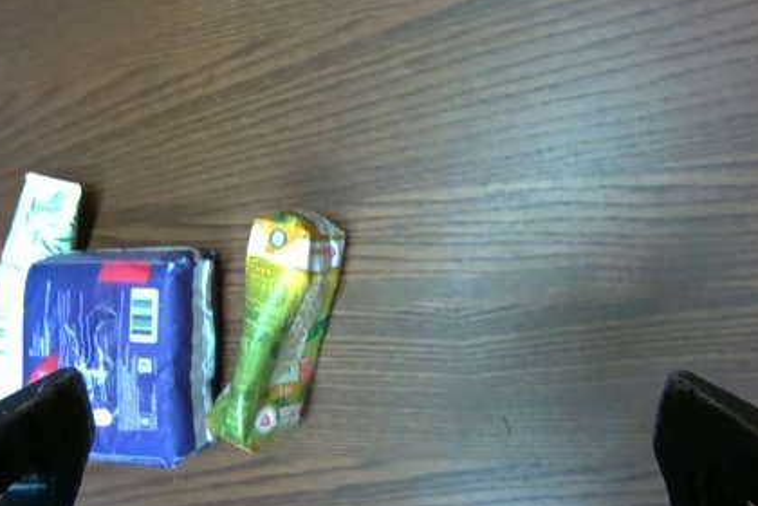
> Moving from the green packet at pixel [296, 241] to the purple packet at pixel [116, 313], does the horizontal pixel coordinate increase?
no
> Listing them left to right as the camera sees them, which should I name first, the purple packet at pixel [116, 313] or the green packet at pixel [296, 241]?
the purple packet
